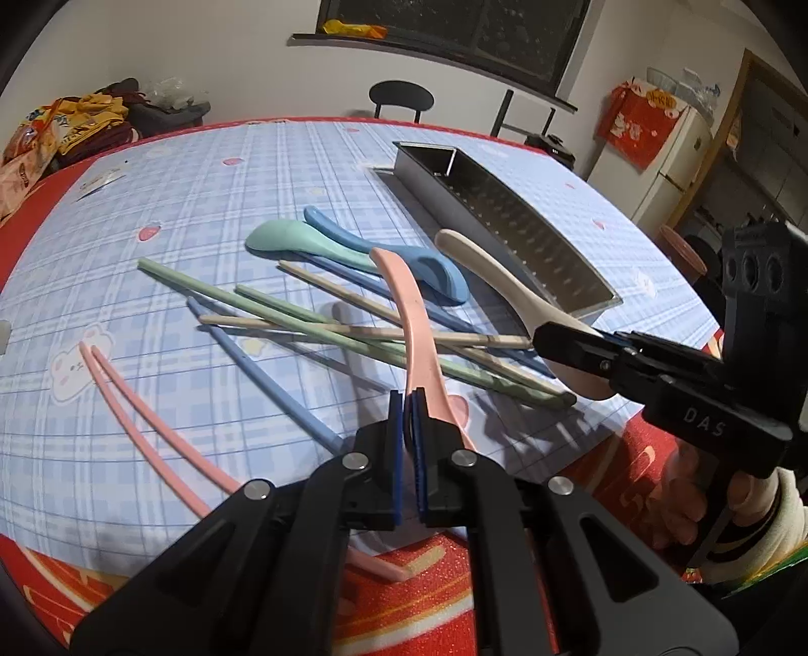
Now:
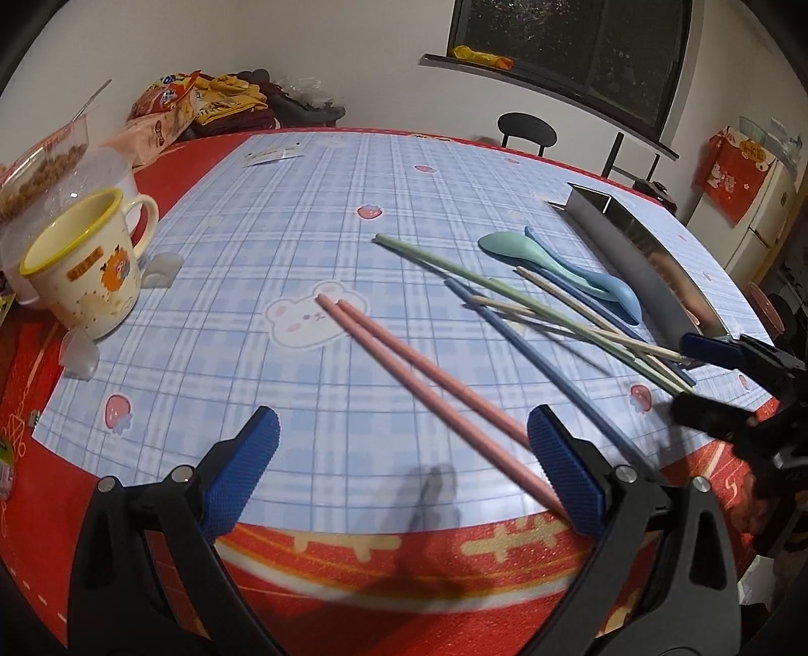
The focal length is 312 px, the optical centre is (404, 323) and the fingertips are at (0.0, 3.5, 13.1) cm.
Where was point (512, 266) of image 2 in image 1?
[275, 261]
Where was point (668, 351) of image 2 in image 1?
[505, 337]
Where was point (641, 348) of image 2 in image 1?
[450, 342]
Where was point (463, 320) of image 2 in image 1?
[193, 347]
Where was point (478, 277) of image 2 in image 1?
[216, 289]
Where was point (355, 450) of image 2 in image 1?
[96, 500]
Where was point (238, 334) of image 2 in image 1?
[35, 393]
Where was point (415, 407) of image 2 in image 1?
[135, 456]
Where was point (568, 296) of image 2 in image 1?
[342, 287]
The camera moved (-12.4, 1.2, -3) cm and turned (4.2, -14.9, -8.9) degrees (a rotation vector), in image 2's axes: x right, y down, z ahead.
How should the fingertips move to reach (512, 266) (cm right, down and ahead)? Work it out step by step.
In image 1: (275, 261)
Lens distortion: too large to triangulate
Depth: about 26.2 cm
Right of the camera: about 9.6 cm
Down from the camera: about -5.1 cm
Offset = (right, down, depth) - fingertips = (9.6, -5.1, 26.2) - (0.0, 3.5, 13.1) = (9.6, -8.6, 13.1) cm
Would closing now pinch that exact spot? no
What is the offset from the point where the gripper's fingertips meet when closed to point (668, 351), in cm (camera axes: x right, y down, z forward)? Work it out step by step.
In image 1: (505, 337)
Lens distortion: too large to triangulate
Depth: about 19.9 cm
Right of the camera: about 23.3 cm
Down from the camera: about 2.4 cm
Offset = (right, down, depth) - fingertips = (23.3, 2.4, 19.9) - (0.0, 3.5, 13.1) = (23.3, -1.1, 6.8) cm
Would closing now pinch that exact spot? no
